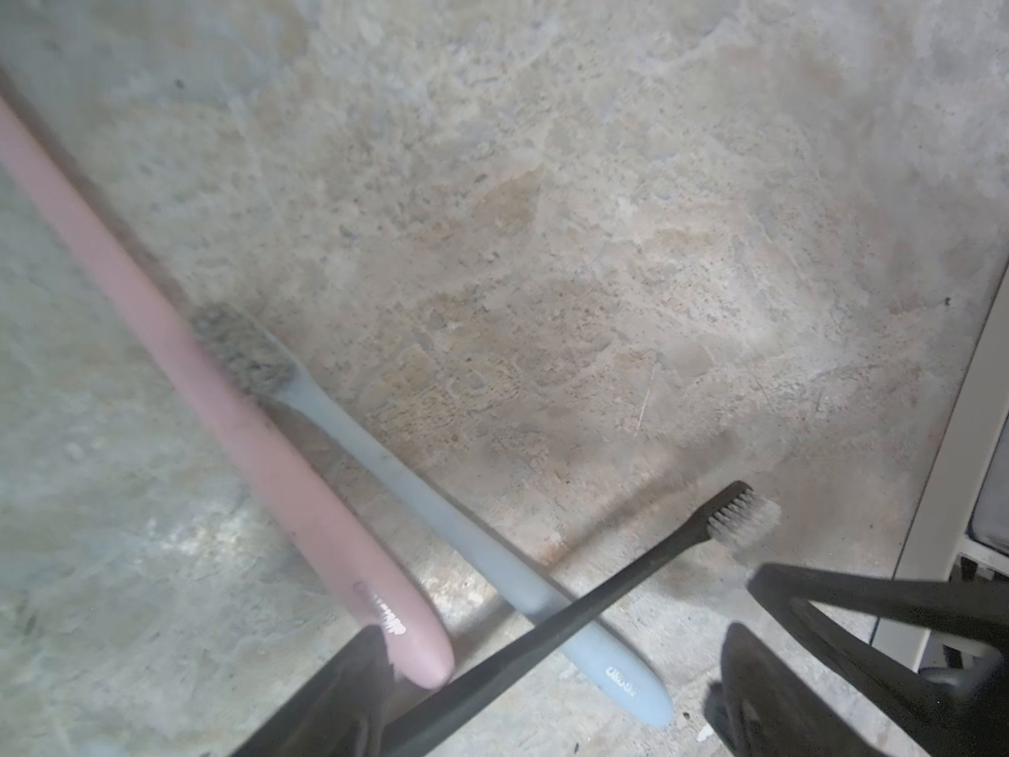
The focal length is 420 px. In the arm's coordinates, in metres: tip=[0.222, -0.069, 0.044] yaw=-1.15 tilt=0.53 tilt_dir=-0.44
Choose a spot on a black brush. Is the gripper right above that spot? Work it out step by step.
Black brush: at (652, 557)
Spot straight below the gripper: (515, 570)
Offset right in the image ≈ 0.044 m
Offset up in the image ≈ -0.003 m
Image right, in the arm's axes = (cos(yaw), sin(yaw)) = (cos(-1.15), sin(-1.15)) = (0.408, -0.913)
Image up, in the arm's axes = (-sin(yaw), cos(yaw)) = (0.913, 0.408)
Move = offset right * image right + offset up * image up = 0.044 * (0.408, -0.913) + (-0.003) * (0.913, 0.408) = (0.015, -0.041) m
Goal = tip + move = (0.222, -0.069) + (0.015, -0.041) = (0.237, -0.110) m
Length of the move = sqrt(0.015^2 + (-0.041)^2) = 0.044 m
Lined up (within 0.02 m)? 0.044 >= 0.02, so no
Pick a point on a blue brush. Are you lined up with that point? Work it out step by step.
Blue brush: at (427, 496)
Spot straight below the gripper: (515, 570)
Offset right in the image ≈ -0.023 m
Offset up in the image ≈ 0.024 m
Image right, in the arm's axes = (cos(yaw), sin(yaw)) = (cos(-1.15), sin(-1.15)) = (0.408, -0.913)
Image up, in the arm's axes = (-sin(yaw), cos(yaw)) = (0.913, 0.408)
Move = offset right * image right + offset up * image up = -0.023 * (0.408, -0.913) + 0.024 * (0.913, 0.408) = (0.013, 0.031) m
Goal = tip + move = (0.222, -0.069) + (0.013, 0.031) = (0.235, -0.038) m
Length of the move = sqrt(0.013^2 + 0.031^2) = 0.034 m
Lined up (within 0.02 m)? 0.034 >= 0.02, so no
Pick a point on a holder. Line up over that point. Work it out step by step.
Holder: at (955, 458)
Spot straight below the gripper: (515, 570)
Offset right in the image ≈ 0.214 m
Offset up in the image ≈ 0.009 m
Image right, in the arm's axes = (cos(yaw), sin(yaw)) = (cos(-1.15), sin(-1.15)) = (0.408, -0.913)
Image up, in the arm's axes = (-sin(yaw), cos(yaw)) = (0.913, 0.408)
Move = offset right * image right + offset up * image up = 0.214 * (0.408, -0.913) + 0.009 * (0.913, 0.408) = (0.096, -0.192) m
Goal = tip + move = (0.222, -0.069) + (0.096, -0.192) = (0.318, -0.261) m
Length of the move = sqrt(0.096^2 + (-0.192)^2) = 0.215 m
Already lined up (within 0.02 m)? 0.215 >= 0.02, so no
